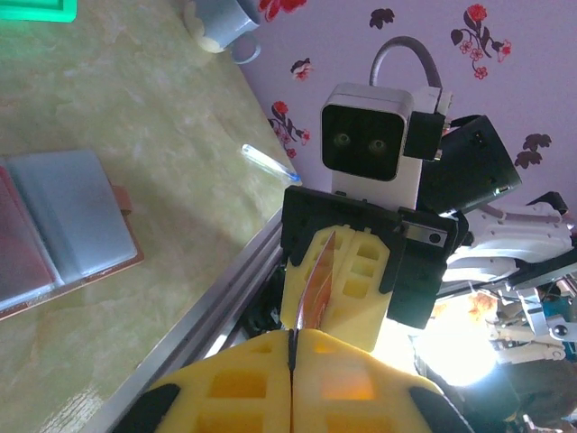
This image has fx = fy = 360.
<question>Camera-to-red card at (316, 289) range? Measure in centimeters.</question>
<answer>15 cm</answer>
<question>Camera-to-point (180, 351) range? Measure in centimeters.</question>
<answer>32 cm</answer>
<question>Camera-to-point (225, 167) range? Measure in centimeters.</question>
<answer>49 cm</answer>
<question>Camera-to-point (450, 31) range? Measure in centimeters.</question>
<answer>60 cm</answer>
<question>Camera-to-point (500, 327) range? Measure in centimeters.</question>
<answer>116 cm</answer>
